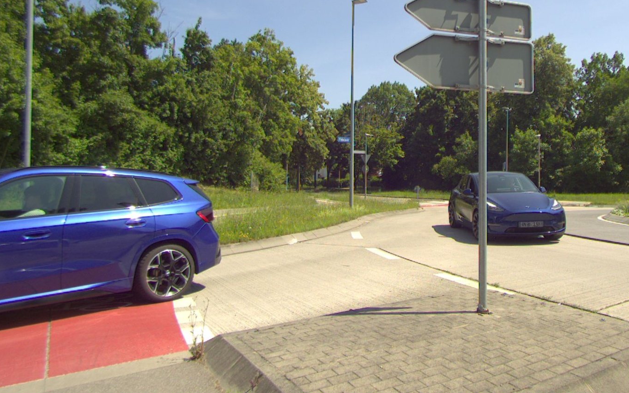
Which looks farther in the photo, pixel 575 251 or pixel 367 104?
pixel 367 104

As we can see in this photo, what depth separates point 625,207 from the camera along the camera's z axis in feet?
44.2

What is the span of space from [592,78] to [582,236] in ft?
166

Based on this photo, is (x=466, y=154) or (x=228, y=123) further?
(x=466, y=154)

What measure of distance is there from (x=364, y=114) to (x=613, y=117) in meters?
33.4

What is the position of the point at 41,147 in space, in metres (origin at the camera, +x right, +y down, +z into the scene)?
(-10.49, -1.85, 18.67)

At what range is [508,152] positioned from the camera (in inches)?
2024

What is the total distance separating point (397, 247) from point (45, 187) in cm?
629

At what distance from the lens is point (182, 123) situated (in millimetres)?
24664

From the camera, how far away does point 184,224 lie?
5987 mm

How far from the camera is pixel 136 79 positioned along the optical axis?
24.0 m

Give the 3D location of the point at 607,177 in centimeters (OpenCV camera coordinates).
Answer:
(3143, -186, 4613)

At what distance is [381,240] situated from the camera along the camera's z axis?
1026 cm

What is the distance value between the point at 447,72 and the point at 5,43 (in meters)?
17.4

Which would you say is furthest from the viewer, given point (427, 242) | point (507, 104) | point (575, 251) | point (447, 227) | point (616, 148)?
point (507, 104)

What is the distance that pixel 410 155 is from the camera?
206 ft

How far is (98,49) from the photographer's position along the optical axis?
20.9 meters

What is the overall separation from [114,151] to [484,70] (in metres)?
19.7

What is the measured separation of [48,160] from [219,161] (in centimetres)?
943

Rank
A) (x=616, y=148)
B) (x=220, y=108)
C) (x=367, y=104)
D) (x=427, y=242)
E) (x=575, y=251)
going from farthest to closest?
(x=367, y=104), (x=616, y=148), (x=220, y=108), (x=427, y=242), (x=575, y=251)

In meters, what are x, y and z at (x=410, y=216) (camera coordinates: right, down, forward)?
(3.56, 0.70, 16.67)

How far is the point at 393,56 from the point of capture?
13.6ft

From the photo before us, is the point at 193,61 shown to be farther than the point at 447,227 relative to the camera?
Yes
